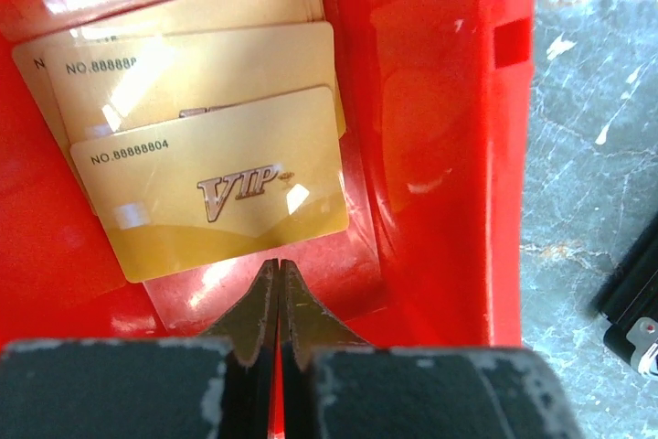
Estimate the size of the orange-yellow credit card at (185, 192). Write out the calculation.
Real span ~ 8.4 cm
Edges: (99, 214), (339, 155)
Span in pixels = sqrt((339 - 99)**2 + (214 - 155)**2) = 247 px
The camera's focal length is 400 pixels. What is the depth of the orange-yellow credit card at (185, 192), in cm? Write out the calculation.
Distance from the camera = focal length * real span / span in pixels = 400 * 8.4 / 247 = 13.6 cm
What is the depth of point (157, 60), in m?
0.11
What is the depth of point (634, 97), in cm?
16.1
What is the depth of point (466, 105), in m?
0.08
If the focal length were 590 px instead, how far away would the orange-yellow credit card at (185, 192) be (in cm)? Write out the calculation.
Distance from the camera = focal length * real span / span in pixels = 590 * 8.4 / 247 = 20.1 cm
